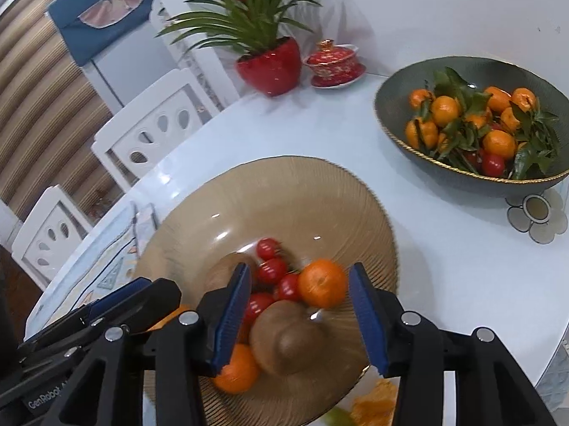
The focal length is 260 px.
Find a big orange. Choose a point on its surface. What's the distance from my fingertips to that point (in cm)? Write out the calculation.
Where the fingertips would meet: at (300, 276), depth ~ 12.9 cm
Big orange: at (322, 281), depth ~ 20.3 cm
Ahead = object depth - fingertip depth = 20.3 - 12.9 = 7.4 cm
Right of the fingertips ~ 1.8 cm
Down from the fingertips ~ 2.5 cm
Distance = sqrt(ahead**2 + right**2 + down**2) = sqrt(7.4**2 + 1.8**2 + 2.5**2) = 8.0 cm
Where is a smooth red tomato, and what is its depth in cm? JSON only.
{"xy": [271, 271], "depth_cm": 24.4}
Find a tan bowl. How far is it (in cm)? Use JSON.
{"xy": [308, 203], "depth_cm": 27.0}
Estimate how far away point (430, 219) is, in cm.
24.6
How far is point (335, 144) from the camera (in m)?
0.382
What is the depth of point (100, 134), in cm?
56.0
